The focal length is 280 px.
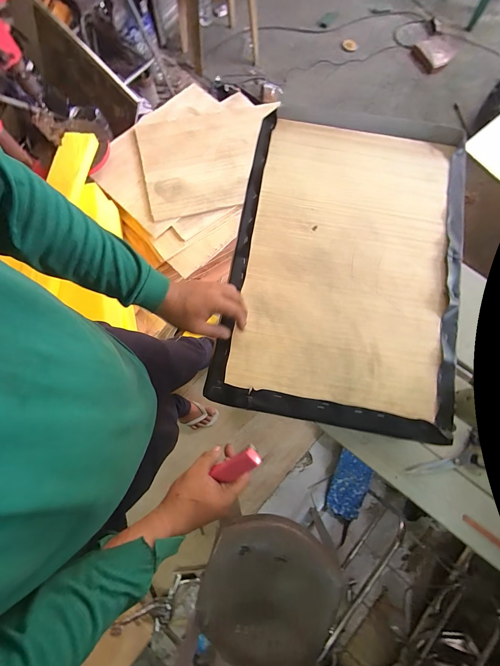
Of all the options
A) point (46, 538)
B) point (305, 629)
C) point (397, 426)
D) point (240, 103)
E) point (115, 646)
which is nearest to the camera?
point (46, 538)

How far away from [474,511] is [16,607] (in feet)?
2.574

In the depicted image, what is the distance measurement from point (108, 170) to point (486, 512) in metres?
1.639

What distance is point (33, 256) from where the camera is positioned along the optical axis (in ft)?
1.120

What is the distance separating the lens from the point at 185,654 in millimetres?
1137

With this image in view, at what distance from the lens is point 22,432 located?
21.4 centimetres

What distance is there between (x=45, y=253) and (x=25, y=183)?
0.258 feet

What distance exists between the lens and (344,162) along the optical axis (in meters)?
0.613

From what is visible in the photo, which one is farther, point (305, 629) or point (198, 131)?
point (198, 131)

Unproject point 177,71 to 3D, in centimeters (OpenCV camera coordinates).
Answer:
(-48.4, -173.9, 186.7)

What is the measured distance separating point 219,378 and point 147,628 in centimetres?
127.9

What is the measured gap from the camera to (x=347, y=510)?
125.8 centimetres

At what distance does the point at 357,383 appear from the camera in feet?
1.722

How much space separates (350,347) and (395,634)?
1336 mm

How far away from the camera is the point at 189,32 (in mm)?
1887

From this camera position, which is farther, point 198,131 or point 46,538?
point 198,131

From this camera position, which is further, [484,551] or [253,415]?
[253,415]

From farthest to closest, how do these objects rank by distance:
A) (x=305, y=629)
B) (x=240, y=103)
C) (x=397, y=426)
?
1. (x=240, y=103)
2. (x=305, y=629)
3. (x=397, y=426)

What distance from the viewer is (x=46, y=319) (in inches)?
10.02

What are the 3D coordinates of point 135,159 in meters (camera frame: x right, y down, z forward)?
(-0.493, -0.750, 1.210)

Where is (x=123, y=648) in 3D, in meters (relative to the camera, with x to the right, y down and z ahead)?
(-0.465, 1.161, 1.031)

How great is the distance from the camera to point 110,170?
3.890 feet

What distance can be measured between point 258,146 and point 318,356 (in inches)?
19.18
